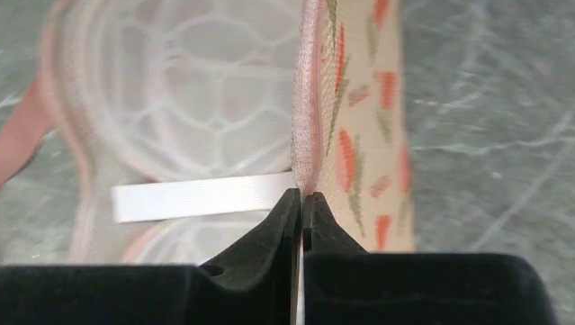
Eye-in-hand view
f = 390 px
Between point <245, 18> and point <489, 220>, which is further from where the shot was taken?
It would be point <489, 220>.
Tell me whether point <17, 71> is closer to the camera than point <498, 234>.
Yep
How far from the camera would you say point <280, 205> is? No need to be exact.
I'd estimate 0.12 metres.
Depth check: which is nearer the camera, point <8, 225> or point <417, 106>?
That would be point <8, 225>.
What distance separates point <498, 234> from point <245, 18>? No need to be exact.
Estimated: 0.26 metres.
